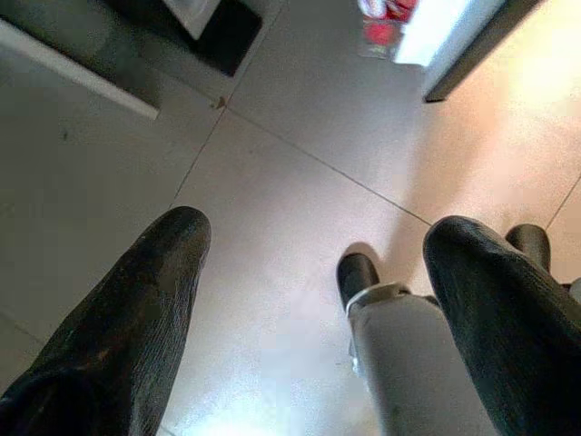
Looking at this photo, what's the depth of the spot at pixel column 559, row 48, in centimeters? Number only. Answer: 60
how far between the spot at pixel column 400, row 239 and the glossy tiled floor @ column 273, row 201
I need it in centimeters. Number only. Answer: 22
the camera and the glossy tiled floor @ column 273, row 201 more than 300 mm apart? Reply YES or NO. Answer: YES
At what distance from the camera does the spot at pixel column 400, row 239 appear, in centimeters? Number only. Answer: 62
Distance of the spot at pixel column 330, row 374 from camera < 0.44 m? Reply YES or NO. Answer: NO
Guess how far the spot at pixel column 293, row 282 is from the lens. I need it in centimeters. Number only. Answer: 64
